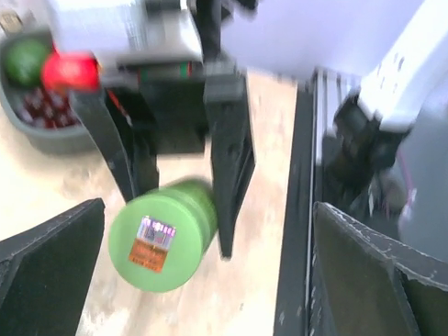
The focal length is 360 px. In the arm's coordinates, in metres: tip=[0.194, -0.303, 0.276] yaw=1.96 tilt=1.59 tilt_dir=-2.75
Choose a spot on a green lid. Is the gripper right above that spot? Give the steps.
Green lid: pixel (161, 236)
Going straight down, the gripper lands at: (198, 254)
Offset right in the picture: about -0.019 m
Offset up in the picture: about 0.009 m
Picture right, in the arm's axes = (cos(yaw), sin(yaw)) = (cos(1.96), sin(1.96)) = (-0.379, 0.925)
Picture up, in the arm's axes = (-sin(yaw), cos(yaw)) = (-0.925, -0.379)
Move = offset right * picture right + offset up * picture up = -0.019 * (-0.379, 0.925) + 0.009 * (-0.925, -0.379) = (-0.001, -0.021) m
Goal = tip + move = (0.194, -0.303) + (-0.001, -0.021) = (0.193, -0.324) m
Length of the move = sqrt((-0.001)^2 + (-0.021)^2) = 0.021 m
Lined up (within 0.02 m)? 0.021 >= 0.02, so no
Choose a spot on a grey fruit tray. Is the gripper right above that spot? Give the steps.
Grey fruit tray: pixel (71, 140)
Going straight down, the gripper lands at: (198, 254)
Offset right in the picture: about -0.157 m
Offset up in the picture: about 0.239 m
Picture right, in the arm's axes = (cos(yaw), sin(yaw)) = (cos(1.96), sin(1.96)) = (-0.379, 0.925)
Picture up, in the arm's axes = (-sin(yaw), cos(yaw)) = (-0.925, -0.379)
Move = offset right * picture right + offset up * picture up = -0.157 * (-0.379, 0.925) + 0.239 * (-0.925, -0.379) = (-0.162, -0.236) m
Goal = tip + move = (0.194, -0.303) + (-0.162, -0.236) = (0.032, -0.539) m
Length of the move = sqrt((-0.162)^2 + (-0.236)^2) = 0.286 m
Lined up (within 0.02 m)? 0.286 >= 0.02, so no
